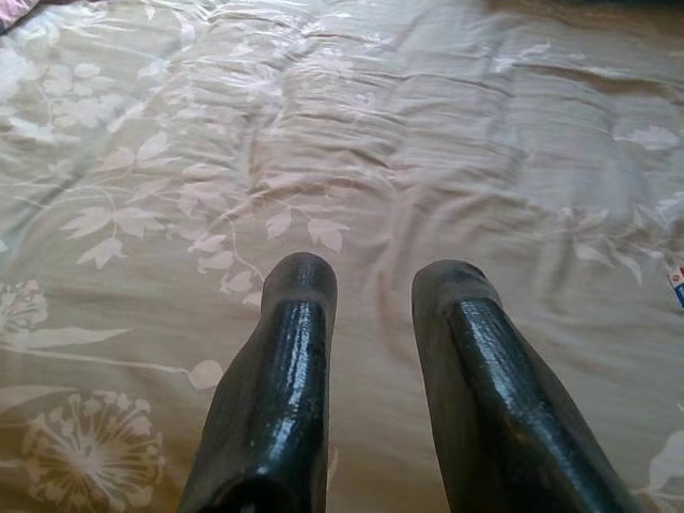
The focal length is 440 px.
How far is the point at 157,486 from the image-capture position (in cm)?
25.8

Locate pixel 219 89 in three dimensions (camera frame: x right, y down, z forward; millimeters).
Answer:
(-143, -196, 497)

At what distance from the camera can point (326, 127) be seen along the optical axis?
0.472 m

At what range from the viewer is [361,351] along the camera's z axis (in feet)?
0.998

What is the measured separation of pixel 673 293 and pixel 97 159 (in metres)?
0.529

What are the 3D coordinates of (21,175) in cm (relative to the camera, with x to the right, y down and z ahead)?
(-28.0, -7.1, 37.2)

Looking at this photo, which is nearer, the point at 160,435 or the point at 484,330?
the point at 484,330

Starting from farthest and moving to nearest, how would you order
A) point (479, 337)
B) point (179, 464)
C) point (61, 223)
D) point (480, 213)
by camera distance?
1. point (480, 213)
2. point (61, 223)
3. point (179, 464)
4. point (479, 337)

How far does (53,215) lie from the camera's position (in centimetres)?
34.9

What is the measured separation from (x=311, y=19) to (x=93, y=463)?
24.74 inches

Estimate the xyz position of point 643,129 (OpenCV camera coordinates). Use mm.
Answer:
(387, -164, 544)

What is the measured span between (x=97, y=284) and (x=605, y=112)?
621mm

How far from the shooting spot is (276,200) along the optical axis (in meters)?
0.390

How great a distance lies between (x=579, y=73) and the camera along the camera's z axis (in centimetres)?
61.9

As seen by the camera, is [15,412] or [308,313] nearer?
[308,313]

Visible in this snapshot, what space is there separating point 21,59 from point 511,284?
0.575m

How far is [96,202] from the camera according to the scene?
0.364 m

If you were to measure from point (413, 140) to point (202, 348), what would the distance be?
0.315 m

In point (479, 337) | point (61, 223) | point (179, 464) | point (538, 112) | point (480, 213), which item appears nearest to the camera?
point (479, 337)

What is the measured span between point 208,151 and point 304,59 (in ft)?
0.748

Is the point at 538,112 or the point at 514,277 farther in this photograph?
the point at 538,112

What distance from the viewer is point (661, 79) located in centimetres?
62.4

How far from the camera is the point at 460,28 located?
67.5 centimetres
